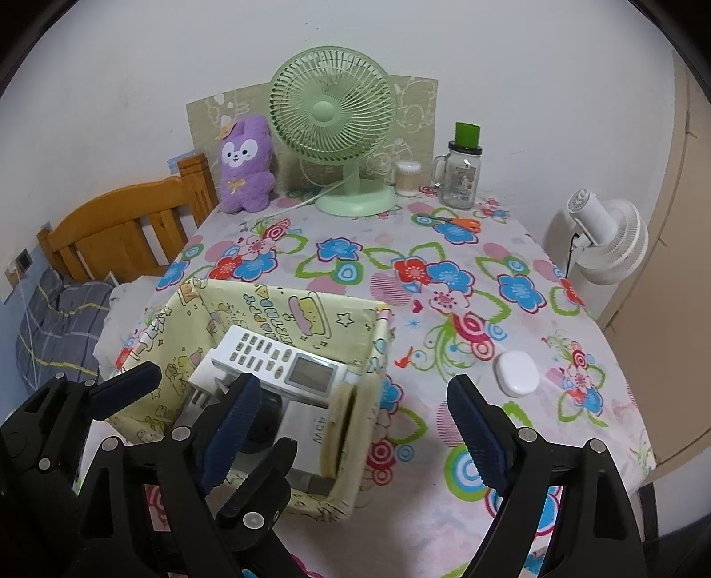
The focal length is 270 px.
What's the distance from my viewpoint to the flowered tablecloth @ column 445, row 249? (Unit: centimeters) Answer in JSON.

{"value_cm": 42.0}

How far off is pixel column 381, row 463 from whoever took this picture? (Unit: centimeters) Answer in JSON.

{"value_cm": 20.4}

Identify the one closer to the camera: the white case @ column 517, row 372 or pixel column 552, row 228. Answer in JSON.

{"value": "white case @ column 517, row 372"}

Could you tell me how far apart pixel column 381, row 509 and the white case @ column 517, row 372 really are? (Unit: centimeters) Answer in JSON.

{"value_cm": 18.5}

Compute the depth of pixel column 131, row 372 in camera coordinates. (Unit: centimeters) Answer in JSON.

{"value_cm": 11.3}

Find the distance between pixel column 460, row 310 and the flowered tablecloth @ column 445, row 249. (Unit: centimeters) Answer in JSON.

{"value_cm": 14.0}

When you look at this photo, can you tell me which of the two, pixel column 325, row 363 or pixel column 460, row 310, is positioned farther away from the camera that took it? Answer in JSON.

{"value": "pixel column 460, row 310"}

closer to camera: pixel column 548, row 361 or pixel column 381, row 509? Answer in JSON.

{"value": "pixel column 381, row 509"}

